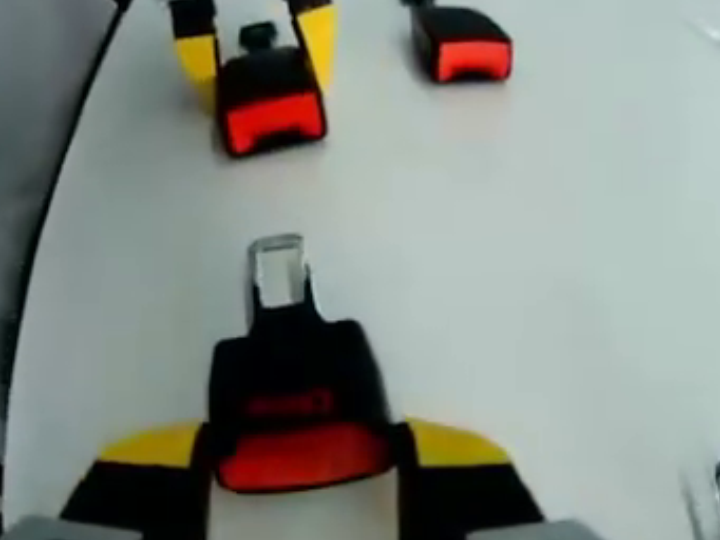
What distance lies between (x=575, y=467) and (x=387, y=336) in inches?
3.09

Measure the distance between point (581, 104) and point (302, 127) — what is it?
0.164m

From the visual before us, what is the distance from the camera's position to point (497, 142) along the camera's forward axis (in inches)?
8.10

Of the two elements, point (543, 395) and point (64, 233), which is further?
point (64, 233)

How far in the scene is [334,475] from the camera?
0.109 m

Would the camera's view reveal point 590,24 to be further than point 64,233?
Yes

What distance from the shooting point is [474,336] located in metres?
0.149

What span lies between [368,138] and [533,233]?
90 millimetres

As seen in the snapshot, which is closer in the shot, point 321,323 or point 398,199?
point 321,323

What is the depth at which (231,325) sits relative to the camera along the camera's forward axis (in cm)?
15.2

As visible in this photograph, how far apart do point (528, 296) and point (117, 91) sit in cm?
27.4

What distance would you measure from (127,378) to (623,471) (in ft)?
0.566

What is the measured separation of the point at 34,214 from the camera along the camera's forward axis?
0.202m

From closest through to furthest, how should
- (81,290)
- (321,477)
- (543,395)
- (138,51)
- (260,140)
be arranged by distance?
1. (321,477)
2. (543,395)
3. (81,290)
4. (260,140)
5. (138,51)

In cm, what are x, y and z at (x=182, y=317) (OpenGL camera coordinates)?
(-6.4, -1.8, -15.4)

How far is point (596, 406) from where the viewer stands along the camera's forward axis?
0.132m

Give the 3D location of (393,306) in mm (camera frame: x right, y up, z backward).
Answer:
(12, -13, -156)

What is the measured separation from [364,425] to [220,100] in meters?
0.154

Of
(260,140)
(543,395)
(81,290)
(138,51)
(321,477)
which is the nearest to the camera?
(321,477)

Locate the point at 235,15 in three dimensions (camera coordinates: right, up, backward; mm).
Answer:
(-95, 206, -309)

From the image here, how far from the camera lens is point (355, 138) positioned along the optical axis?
0.685ft

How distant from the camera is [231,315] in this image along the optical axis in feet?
0.507

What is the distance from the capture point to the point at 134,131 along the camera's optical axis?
8.69 inches
